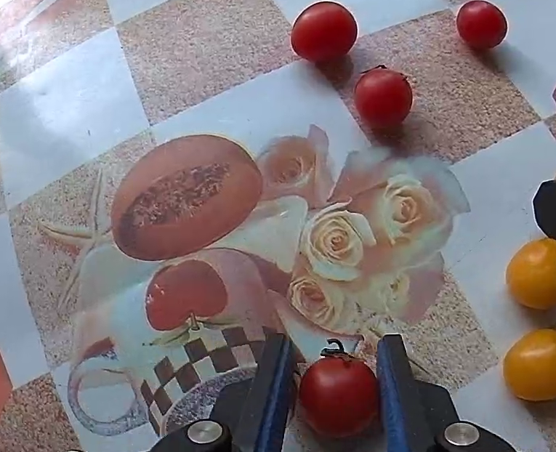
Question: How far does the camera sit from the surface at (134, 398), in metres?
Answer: About 0.128 metres.

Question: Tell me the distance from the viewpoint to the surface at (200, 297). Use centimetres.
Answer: About 13.6 centimetres.

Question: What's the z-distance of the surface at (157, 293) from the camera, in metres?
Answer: About 0.138 metres.

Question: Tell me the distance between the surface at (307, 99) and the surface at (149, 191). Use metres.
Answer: About 0.064 metres.

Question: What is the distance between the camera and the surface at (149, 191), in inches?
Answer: About 5.9 inches.

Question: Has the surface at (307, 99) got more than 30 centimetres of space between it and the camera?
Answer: No.

